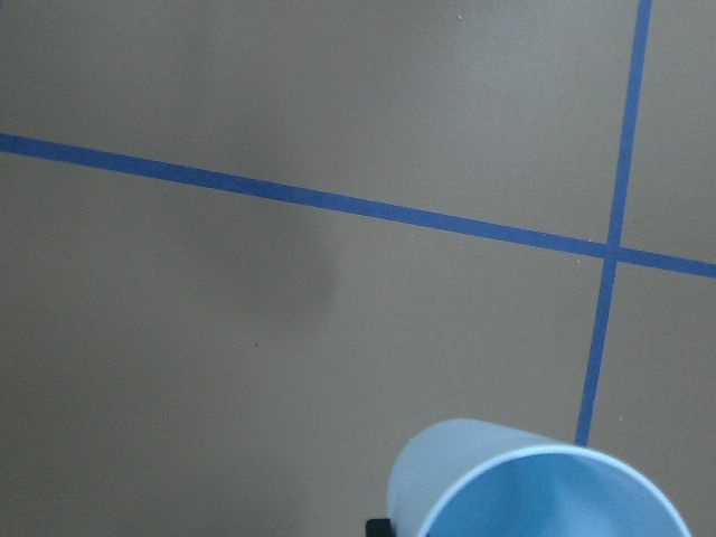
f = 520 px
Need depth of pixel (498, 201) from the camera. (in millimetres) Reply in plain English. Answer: Somewhere near 339 millimetres.
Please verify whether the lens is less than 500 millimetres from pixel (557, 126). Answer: Yep.
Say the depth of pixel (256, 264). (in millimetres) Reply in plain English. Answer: It's about 314 millimetres away.
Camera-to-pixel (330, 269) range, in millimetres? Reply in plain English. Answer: Estimated at 322 millimetres.
